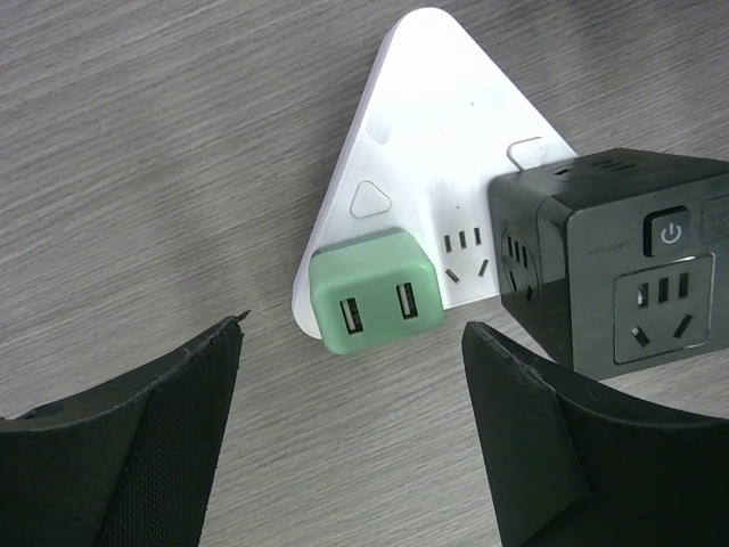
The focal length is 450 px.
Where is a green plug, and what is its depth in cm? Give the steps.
Location: (376, 293)
Opposite edges: (313, 307), (435, 273)
Apparent size = sqrt((435 - 313)^2 + (307 - 273)^2) = 127 px
Real size: about 3.9 cm
Distance = focal length * real size / apparent size = 450 * 3.9 / 127 = 13.8 cm
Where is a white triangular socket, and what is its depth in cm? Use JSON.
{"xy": [441, 125], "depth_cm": 16.7}
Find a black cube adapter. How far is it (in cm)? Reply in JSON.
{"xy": [611, 238], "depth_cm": 12.5}
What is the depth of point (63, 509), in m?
0.06
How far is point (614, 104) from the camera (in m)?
0.21
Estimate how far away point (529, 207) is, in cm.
14.3
